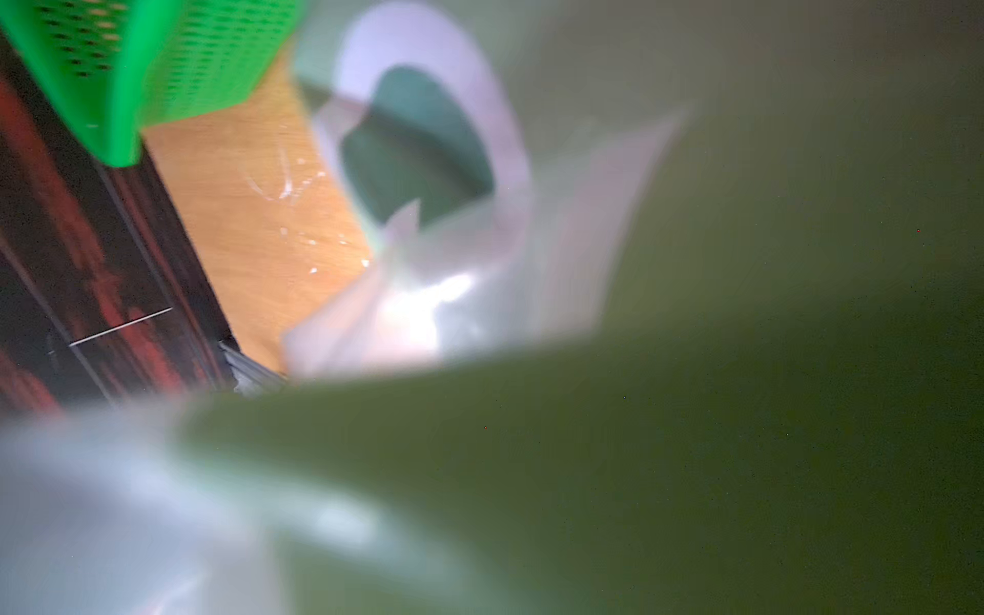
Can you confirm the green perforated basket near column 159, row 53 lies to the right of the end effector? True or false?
False.

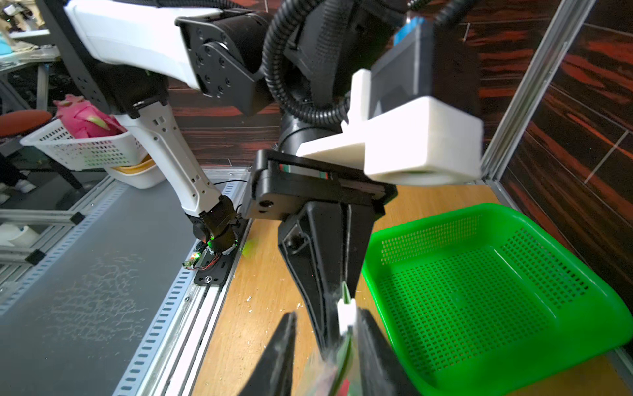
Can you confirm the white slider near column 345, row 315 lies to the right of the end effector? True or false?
True.

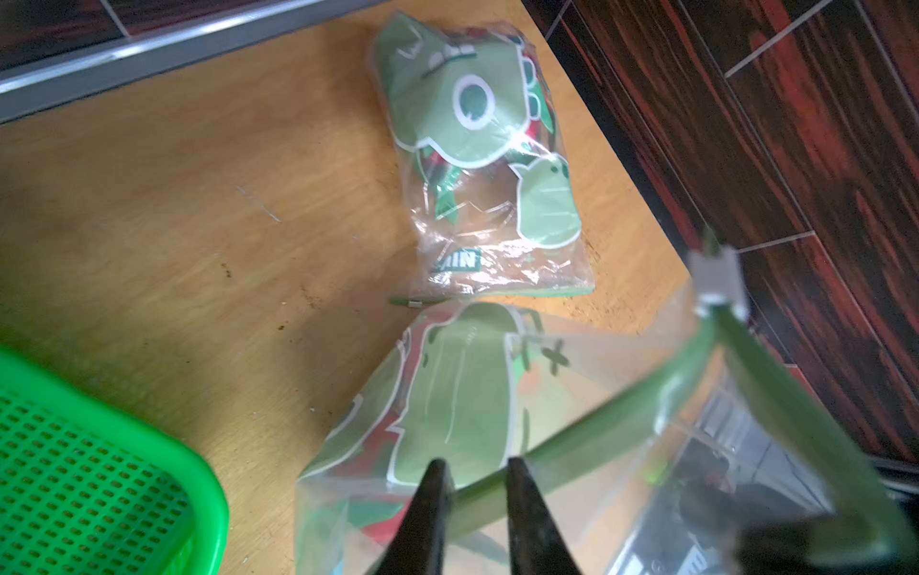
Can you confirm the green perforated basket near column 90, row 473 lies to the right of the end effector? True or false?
False.

